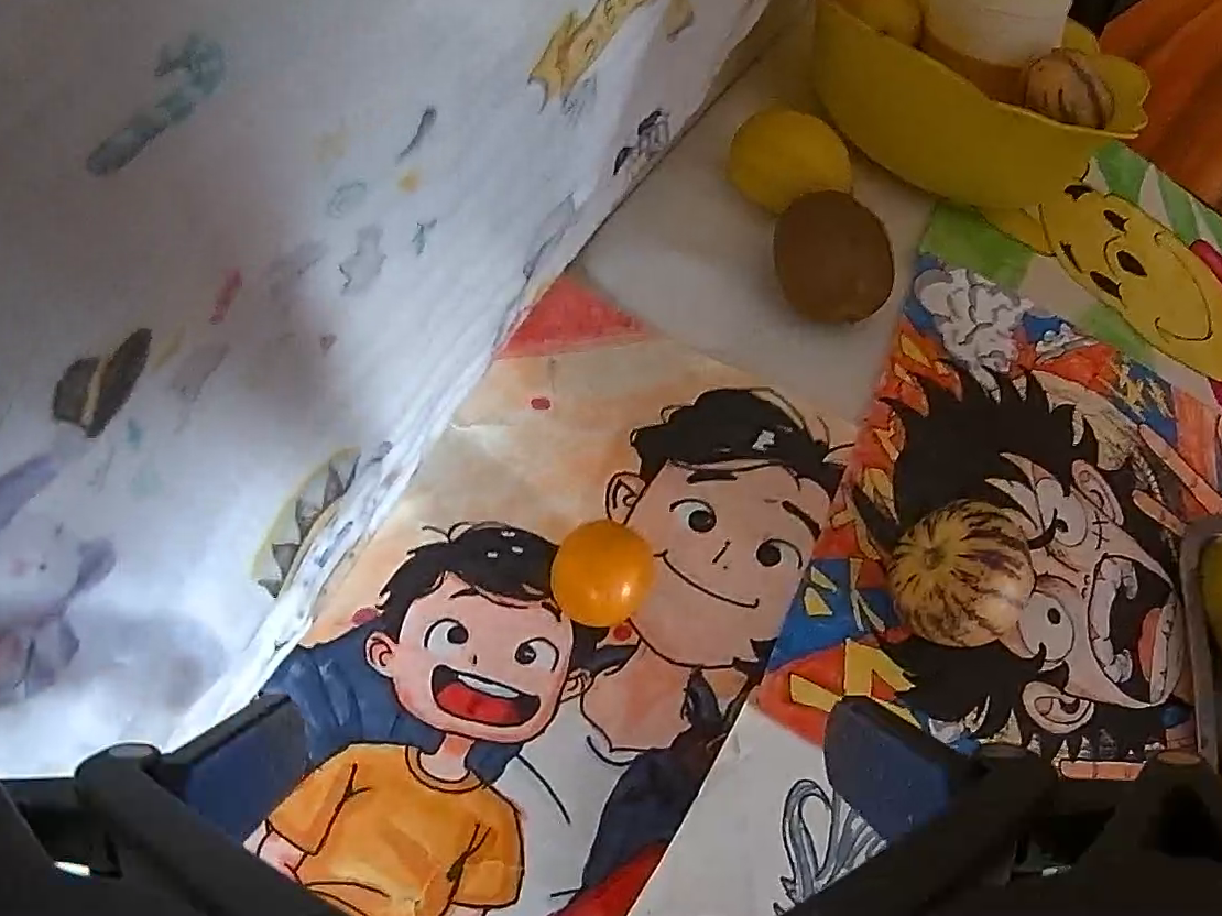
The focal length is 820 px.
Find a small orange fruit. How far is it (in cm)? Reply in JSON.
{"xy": [602, 570], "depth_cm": 25.9}
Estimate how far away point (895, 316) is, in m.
0.36
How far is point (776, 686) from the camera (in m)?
0.26
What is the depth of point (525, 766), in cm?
25.1
